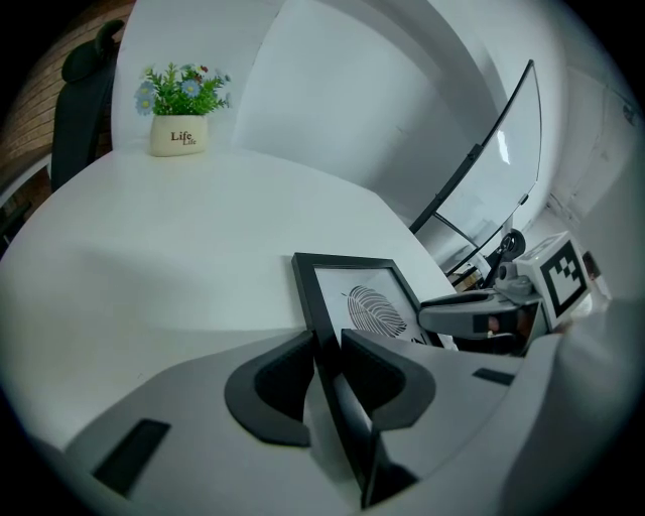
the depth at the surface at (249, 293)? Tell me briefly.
That's 11.1 centimeters.
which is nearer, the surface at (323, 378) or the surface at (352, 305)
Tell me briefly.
The surface at (323, 378).
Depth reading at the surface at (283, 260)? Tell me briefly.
Roughly 14.8 centimeters.
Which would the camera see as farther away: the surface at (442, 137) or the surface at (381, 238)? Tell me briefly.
It's the surface at (442, 137).
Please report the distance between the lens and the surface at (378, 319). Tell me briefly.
The depth is 13.8 centimeters.
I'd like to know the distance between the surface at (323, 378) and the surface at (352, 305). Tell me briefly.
That's roughly 6.6 centimeters.
